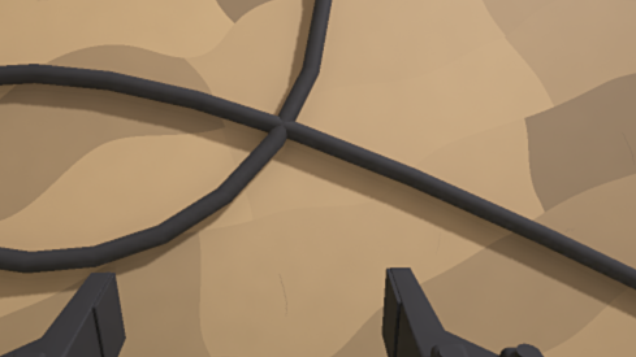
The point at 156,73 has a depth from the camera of 18 cm.
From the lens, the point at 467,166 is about 20 cm away.
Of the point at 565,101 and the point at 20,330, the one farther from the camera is the point at 565,101.
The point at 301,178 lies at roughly 18 cm from the camera.
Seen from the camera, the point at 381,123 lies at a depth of 19 cm.
